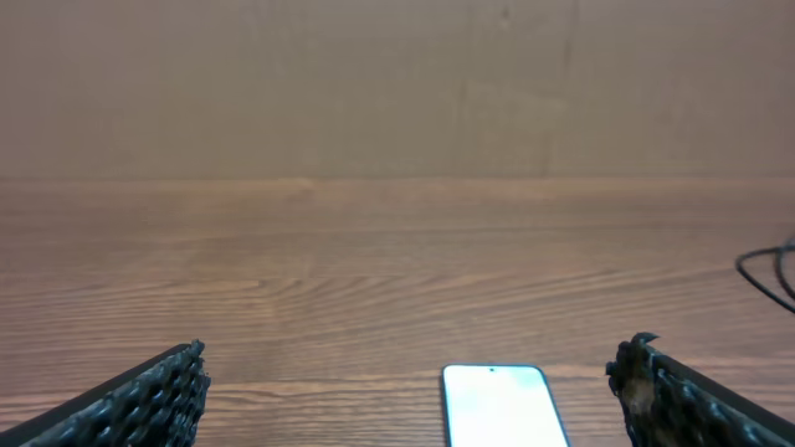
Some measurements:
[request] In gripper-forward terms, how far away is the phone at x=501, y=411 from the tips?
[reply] 4.6 in more.
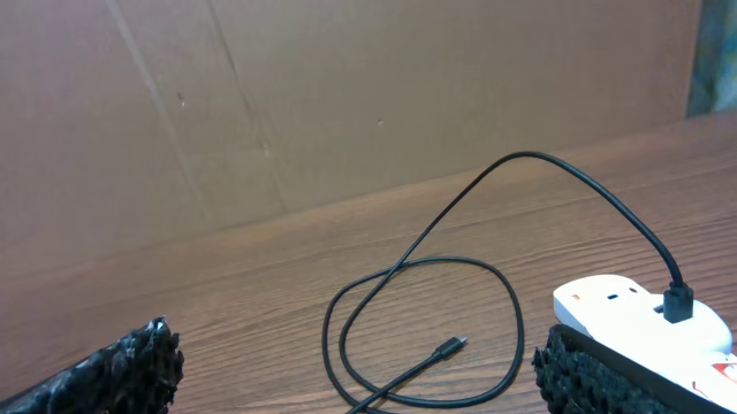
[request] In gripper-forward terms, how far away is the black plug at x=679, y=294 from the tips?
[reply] 3.8 in more.
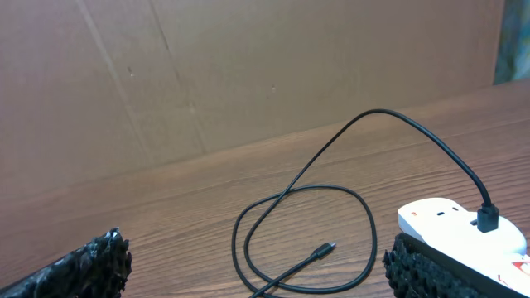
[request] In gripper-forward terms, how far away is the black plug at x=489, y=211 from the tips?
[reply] 3.8 in more.
